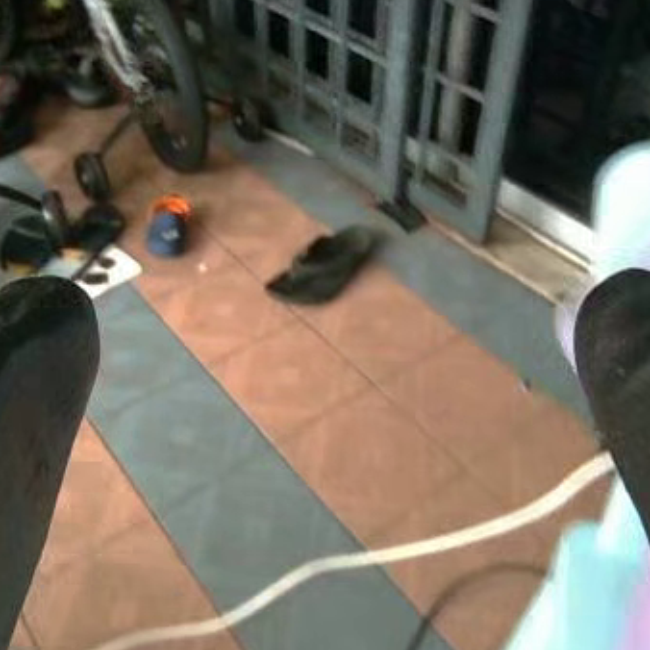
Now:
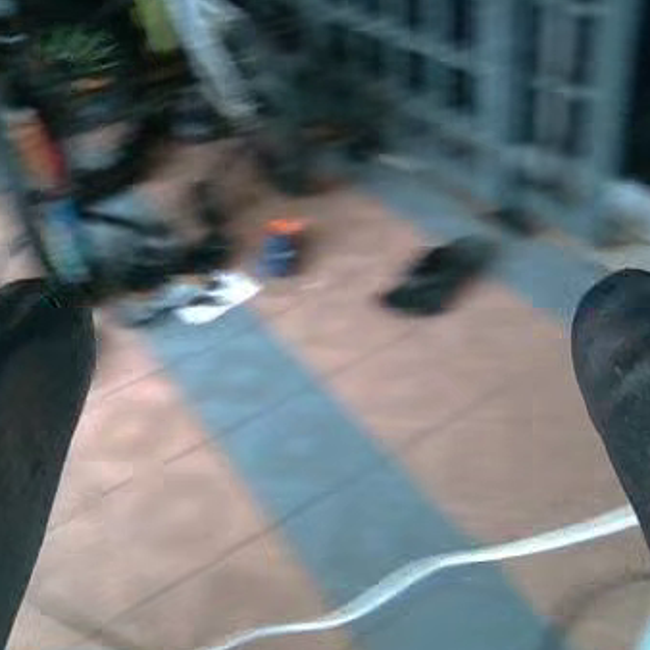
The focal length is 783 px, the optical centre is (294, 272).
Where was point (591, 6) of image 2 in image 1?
[492, 10]
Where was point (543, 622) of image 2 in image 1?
[417, 614]
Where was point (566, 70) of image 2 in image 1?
[465, 69]
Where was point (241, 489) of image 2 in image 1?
[121, 478]
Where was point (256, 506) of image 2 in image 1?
[137, 496]
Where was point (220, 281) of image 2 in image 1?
[104, 258]
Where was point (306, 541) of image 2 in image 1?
[187, 533]
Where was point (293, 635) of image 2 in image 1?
[171, 630]
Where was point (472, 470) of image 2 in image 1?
[355, 462]
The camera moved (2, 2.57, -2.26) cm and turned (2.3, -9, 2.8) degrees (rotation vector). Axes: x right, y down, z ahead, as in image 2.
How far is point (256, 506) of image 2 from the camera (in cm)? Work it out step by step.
Same point in image 1: (137, 496)
Lens distortion: small
Without the rotation = (137, 496) rotated by (-2.3, 9, -2.8) degrees = (273, 531)
Parallax in y = 531 - 506 = 25 px
Pixels from centre = 531 - 272 = 259 px
Depth = (focal length · move down - pixels from centre · move ahead) / parallax = (783 · 2.57 - 259 · (-2.26)) / 25 = (2012.31 - (-585.34)) / 25 = 2597.65 / 25 = 103.9 cm
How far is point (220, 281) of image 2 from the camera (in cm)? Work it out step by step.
Same point in image 1: (104, 258)
Lens distortion: small
Without the rotation = (104, 258) rotated by (-2.3, 9, -2.8) degrees = (231, 296)
Parallax in y = 296 - 281 = 15 px
Pixels from centre = 296 - 272 = 24 px
Depth = (focal length · move down - pixels from centre · move ahead) / parallax = (783 · 2.57 - 24 · (-2.26)) / 15 = (2012.31 - (-54.24)) / 15 = 2066.55 / 15 = 137.8 cm
